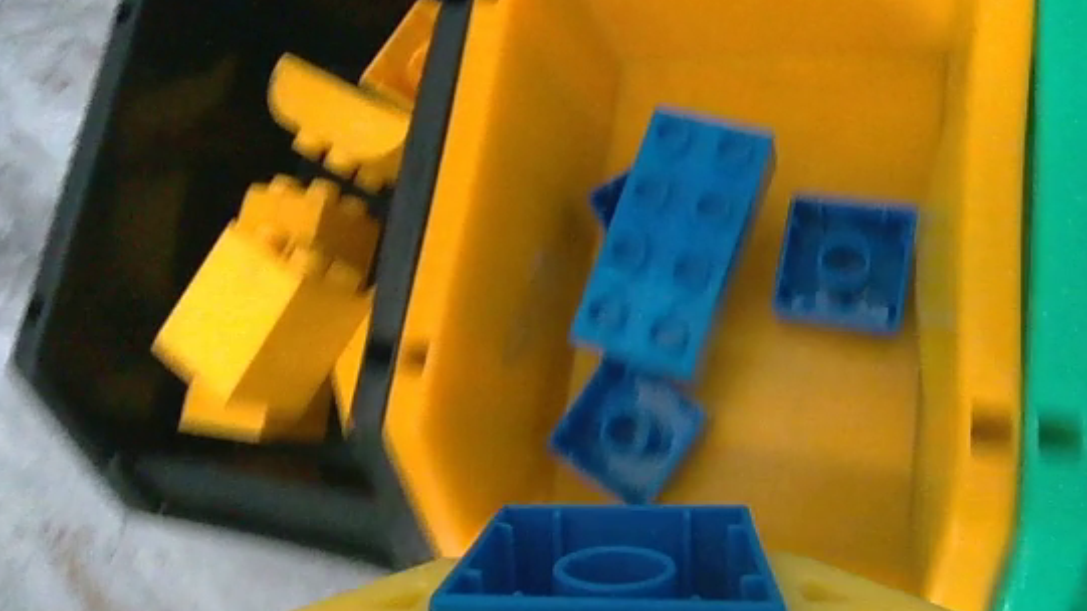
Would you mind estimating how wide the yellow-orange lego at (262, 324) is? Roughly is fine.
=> 4 centimeters.
